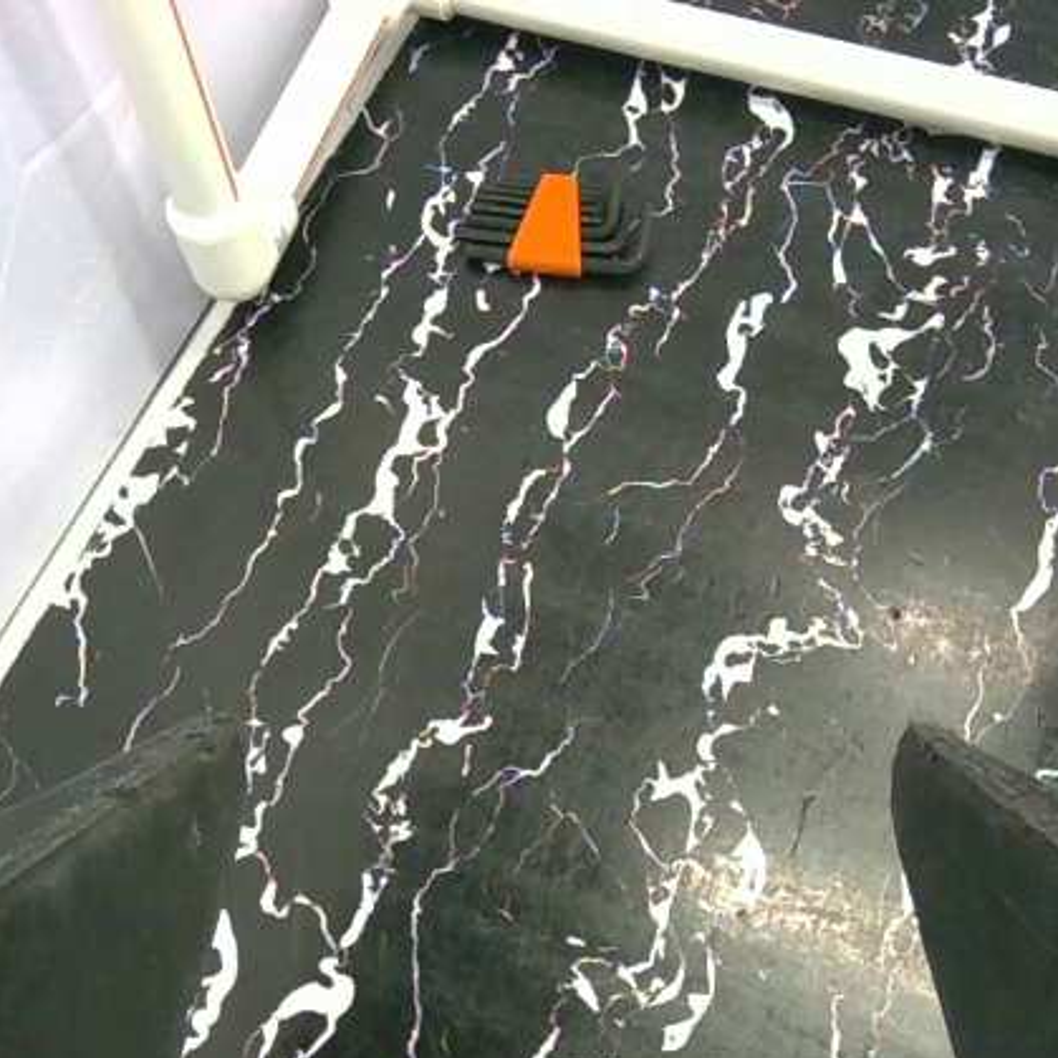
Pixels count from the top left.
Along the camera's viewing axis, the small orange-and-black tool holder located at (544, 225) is 47 centimeters out.
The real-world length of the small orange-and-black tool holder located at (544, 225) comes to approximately 8 centimeters.
